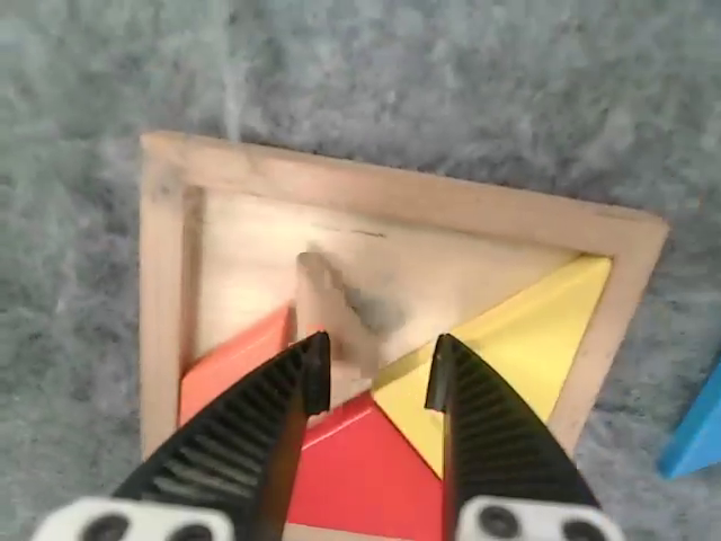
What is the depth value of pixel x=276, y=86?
I'd say 4.5 in.

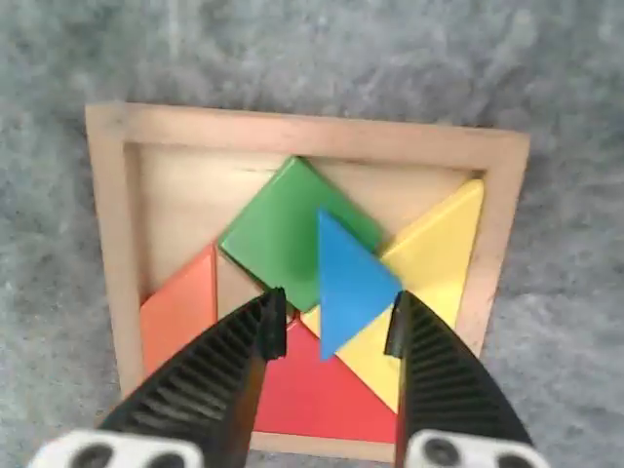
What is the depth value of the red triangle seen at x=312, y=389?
I'd say 5.9 in.

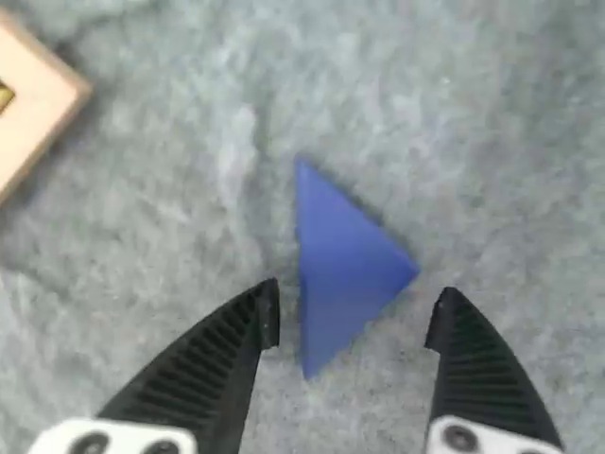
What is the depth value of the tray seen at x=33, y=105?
I'd say 3.7 in.

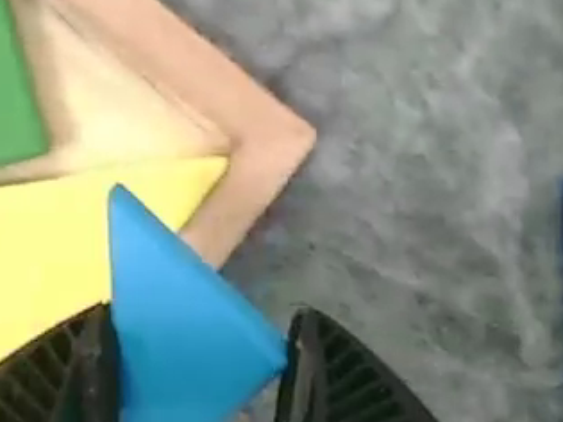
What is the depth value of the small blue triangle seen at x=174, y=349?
I'd say 4.7 in.

